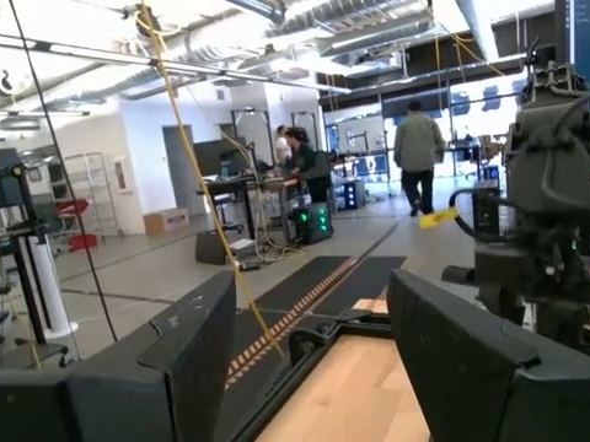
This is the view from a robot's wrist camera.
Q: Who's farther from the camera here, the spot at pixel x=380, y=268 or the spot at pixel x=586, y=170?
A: spot at pixel x=380, y=268
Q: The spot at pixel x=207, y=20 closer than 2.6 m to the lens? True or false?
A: False
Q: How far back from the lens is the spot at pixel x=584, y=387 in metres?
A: 0.05
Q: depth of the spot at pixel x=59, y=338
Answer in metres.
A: 3.05
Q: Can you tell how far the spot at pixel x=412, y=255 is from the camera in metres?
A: 3.97
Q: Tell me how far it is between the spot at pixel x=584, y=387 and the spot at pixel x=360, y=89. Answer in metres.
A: 6.08
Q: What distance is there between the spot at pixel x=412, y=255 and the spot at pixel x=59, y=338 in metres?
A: 3.21
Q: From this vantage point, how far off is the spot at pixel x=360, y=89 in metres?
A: 5.75
